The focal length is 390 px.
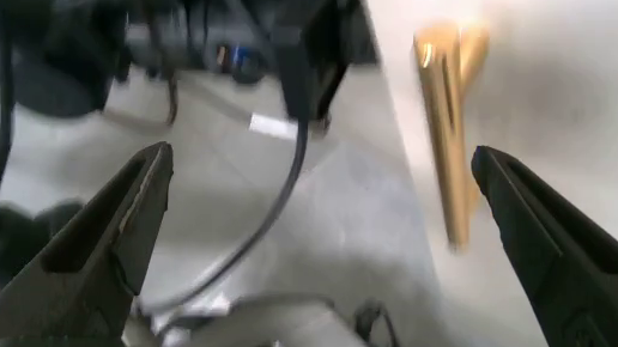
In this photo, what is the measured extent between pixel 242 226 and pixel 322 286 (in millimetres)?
247

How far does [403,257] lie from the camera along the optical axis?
791 mm

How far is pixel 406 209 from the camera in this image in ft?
2.741

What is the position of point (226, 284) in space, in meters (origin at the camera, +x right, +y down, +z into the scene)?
(-0.191, 0.256, 0.913)

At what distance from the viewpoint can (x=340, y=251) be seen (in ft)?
2.776

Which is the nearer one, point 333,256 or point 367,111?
point 367,111

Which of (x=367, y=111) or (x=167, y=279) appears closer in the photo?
(x=367, y=111)

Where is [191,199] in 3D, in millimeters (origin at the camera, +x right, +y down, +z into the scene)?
(-243, 52, 804)

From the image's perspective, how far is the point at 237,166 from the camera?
83.3cm

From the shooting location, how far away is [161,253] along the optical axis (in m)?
0.843

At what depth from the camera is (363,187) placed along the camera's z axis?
0.900 meters

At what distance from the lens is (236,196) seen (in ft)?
2.856

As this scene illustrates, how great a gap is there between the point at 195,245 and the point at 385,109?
21.75 inches

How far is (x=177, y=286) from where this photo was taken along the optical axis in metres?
0.936

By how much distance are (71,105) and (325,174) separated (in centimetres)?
72.6

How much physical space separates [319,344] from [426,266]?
32.6cm

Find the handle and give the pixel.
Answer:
[449, 131]
